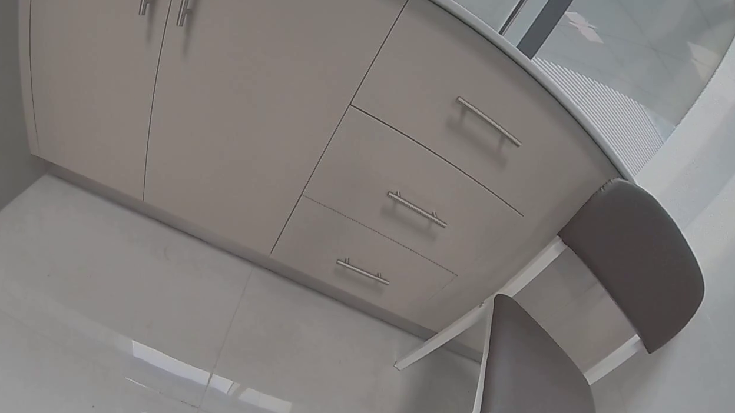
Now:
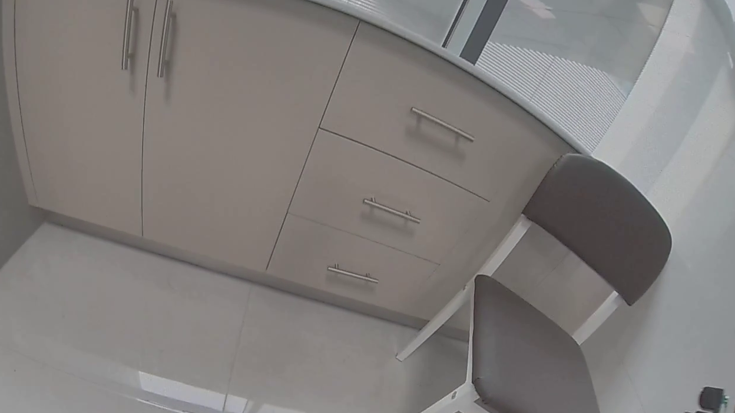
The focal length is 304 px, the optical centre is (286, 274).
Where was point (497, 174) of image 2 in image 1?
[537, 187]
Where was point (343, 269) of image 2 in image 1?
[353, 264]
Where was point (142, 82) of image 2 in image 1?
[161, 30]
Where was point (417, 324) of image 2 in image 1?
[423, 334]
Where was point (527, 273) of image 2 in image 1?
[547, 301]
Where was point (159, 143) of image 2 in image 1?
[172, 101]
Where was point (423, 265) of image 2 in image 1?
[440, 273]
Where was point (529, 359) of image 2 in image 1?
[541, 397]
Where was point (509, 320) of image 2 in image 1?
[526, 349]
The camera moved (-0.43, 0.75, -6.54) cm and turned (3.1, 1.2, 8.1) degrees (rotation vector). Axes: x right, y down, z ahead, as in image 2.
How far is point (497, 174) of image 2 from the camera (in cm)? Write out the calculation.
Same point in image 1: (537, 187)
Lens distortion: too large to triangulate
Depth ≈ 59.0 cm
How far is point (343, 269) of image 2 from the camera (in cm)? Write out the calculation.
Same point in image 1: (353, 264)
Lens distortion: small
With the camera's turn undone = (353, 264) rotated by (-3.1, -1.2, -8.1) degrees = (345, 272)
Shift in y = 272 - 269 = 3 px, too small to triangulate
Depth ≈ 85.0 cm
